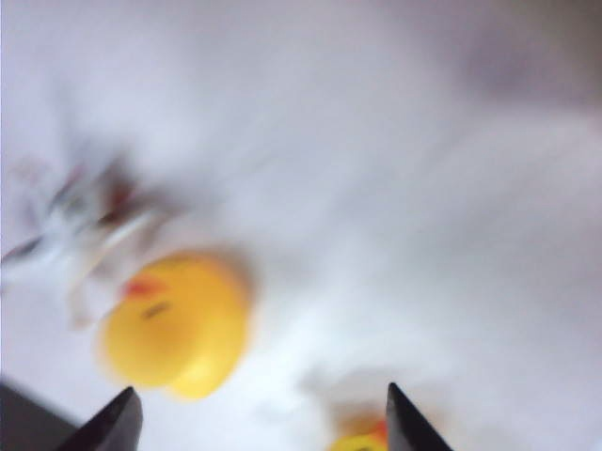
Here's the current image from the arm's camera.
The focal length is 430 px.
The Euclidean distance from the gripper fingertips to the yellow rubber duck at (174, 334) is 0.039 metres.
